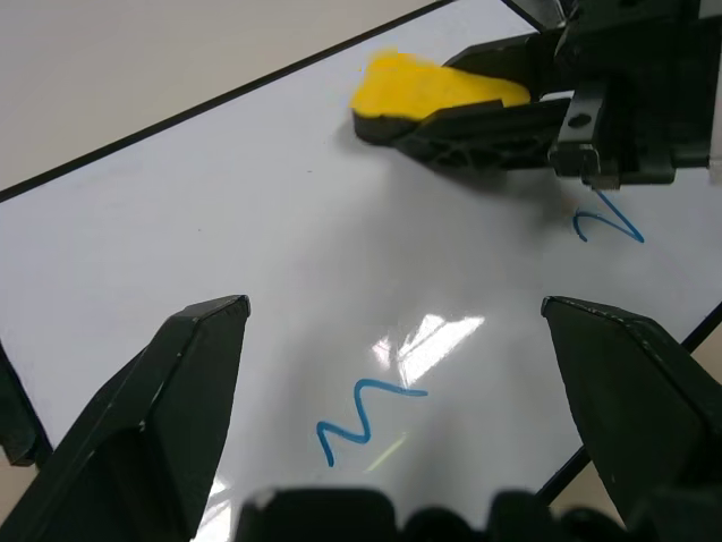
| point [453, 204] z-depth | 7 inches |
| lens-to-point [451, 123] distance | 6 inches |
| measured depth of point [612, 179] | 5 inches |
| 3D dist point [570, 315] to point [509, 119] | 3 inches |
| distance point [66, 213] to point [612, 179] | 7 inches |
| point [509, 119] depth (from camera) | 6 inches |
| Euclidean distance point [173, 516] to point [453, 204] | 6 inches |
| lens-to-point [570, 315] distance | 4 inches |
